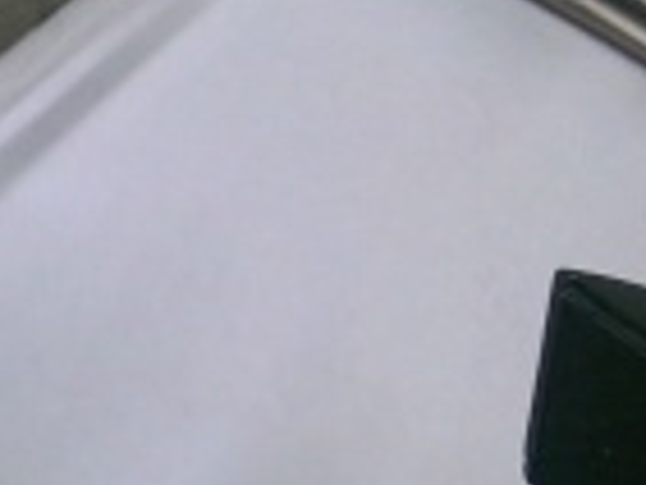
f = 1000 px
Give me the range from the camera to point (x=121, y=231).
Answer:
I'd say 210 millimetres.
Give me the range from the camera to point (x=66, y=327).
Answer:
I'd say 191 millimetres.
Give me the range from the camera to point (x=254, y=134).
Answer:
I'd say 240 millimetres.
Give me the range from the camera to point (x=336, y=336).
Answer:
I'd say 205 millimetres.
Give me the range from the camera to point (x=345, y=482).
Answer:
I'd say 183 millimetres.
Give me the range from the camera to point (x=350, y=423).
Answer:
I'd say 192 millimetres.
